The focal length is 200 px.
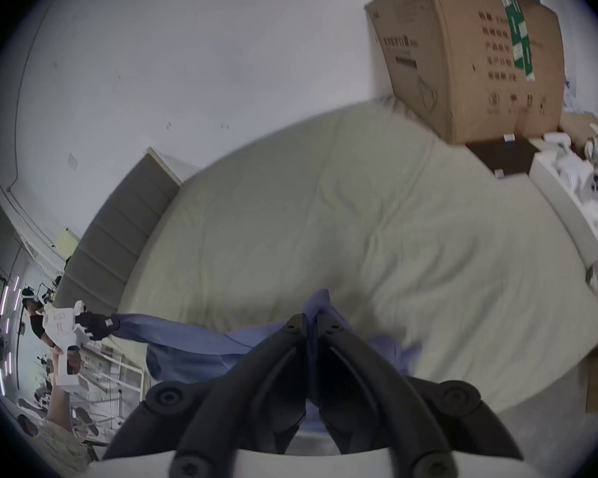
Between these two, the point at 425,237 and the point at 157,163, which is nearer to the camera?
the point at 425,237

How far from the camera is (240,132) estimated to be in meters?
1.032

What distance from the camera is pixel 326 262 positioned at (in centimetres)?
37.6

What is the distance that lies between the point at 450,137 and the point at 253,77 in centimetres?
92.2

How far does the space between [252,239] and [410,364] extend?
0.440 m

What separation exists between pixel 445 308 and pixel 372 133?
1.901ft

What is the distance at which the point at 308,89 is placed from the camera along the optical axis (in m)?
0.823

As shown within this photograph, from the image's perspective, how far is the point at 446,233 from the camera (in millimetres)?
297

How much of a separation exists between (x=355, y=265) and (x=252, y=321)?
0.222m

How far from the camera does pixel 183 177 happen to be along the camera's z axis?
129.2cm

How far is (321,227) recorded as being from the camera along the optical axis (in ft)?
1.427

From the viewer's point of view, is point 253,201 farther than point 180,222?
No

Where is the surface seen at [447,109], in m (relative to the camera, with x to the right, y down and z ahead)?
(0.383, -0.341, 0.354)

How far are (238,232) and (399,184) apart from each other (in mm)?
442

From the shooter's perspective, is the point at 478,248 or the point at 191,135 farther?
the point at 191,135

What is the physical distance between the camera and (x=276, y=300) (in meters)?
0.374

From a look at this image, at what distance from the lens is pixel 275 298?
37.7cm

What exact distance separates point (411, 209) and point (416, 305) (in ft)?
0.644

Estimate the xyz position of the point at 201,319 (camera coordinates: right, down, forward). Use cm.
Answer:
(-23.7, 19.4, 42.7)

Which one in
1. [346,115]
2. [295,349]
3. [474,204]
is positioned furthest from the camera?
[346,115]

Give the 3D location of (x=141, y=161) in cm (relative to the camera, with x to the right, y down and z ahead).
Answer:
(-104.3, -49.5, 99.4)

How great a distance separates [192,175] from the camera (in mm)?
1272

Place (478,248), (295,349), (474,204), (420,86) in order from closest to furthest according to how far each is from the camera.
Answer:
(295,349), (478,248), (474,204), (420,86)
